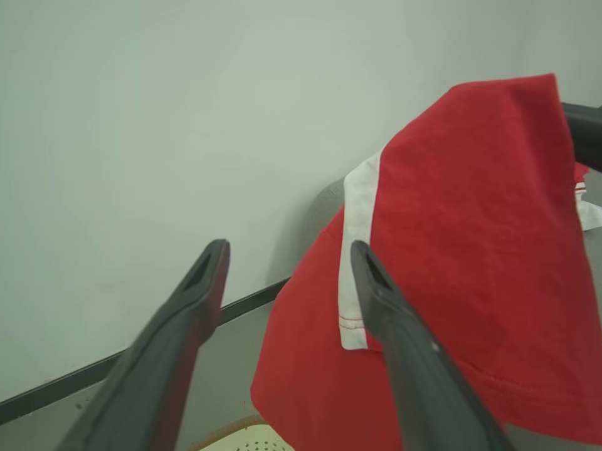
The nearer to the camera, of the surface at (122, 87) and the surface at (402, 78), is the surface at (122, 87).
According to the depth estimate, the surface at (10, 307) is 16.8 in from the camera.
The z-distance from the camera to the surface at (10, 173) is 14.3 in.
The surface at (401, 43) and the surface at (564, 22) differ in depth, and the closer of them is the surface at (401, 43).
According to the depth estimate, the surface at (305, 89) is 22.7 in from the camera.
